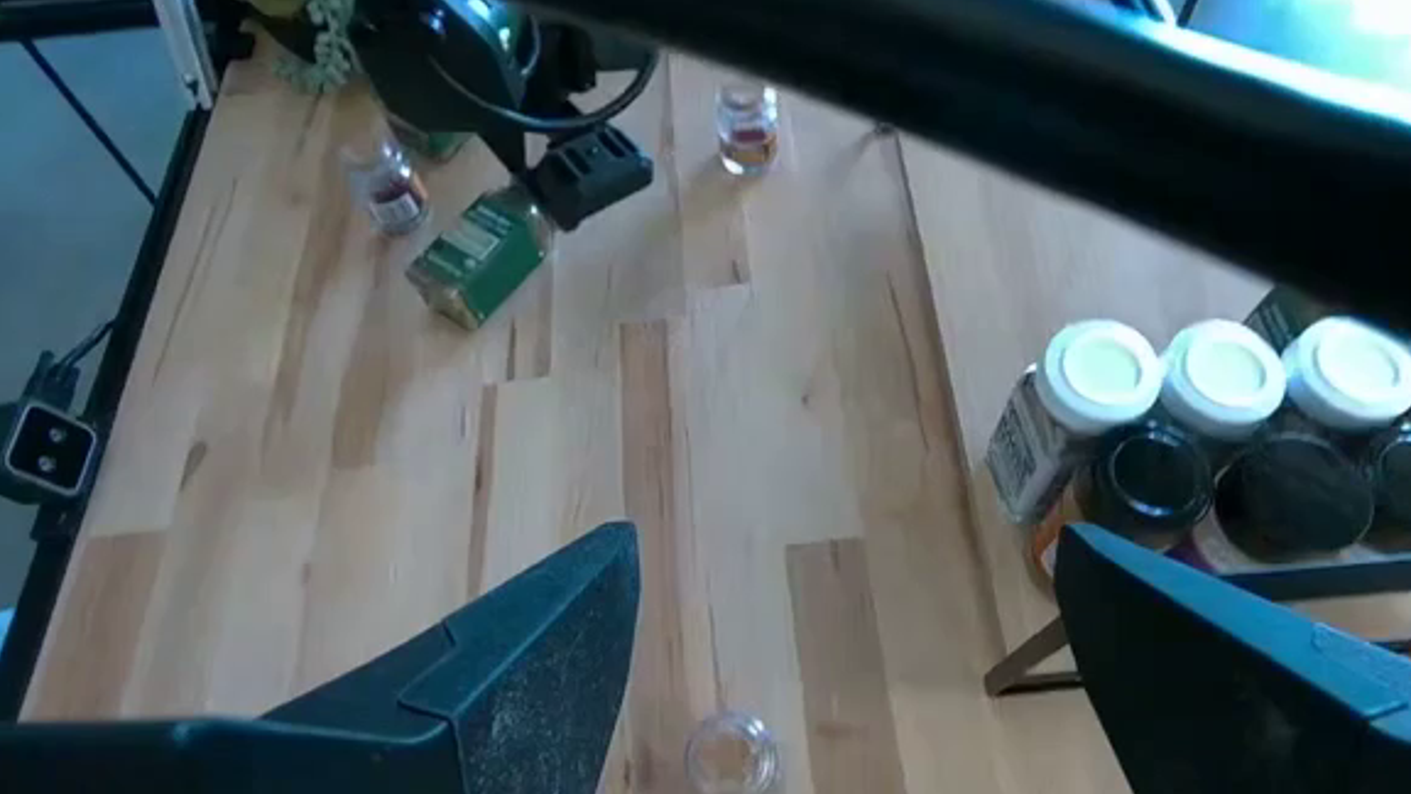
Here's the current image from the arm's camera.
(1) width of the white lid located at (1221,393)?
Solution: Around 4.3 centimetres across.
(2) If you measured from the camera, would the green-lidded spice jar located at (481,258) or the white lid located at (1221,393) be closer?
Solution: The nearer one is the white lid.
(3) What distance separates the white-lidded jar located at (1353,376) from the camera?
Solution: Around 30.0 centimetres.
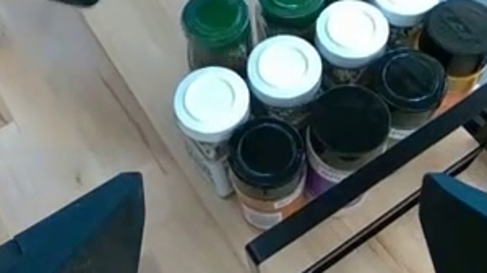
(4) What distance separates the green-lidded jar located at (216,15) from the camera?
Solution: Around 33.7 centimetres.
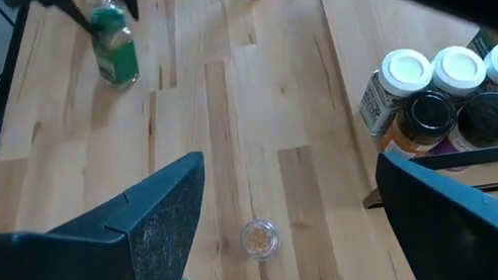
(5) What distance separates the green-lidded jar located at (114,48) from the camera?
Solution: Around 43.0 centimetres.
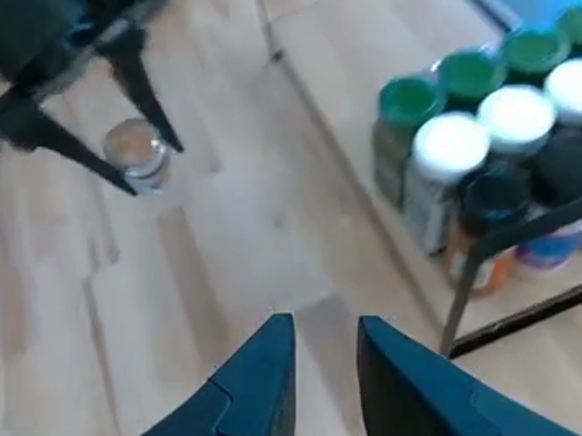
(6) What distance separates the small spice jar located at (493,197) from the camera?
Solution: Around 30.8 centimetres.
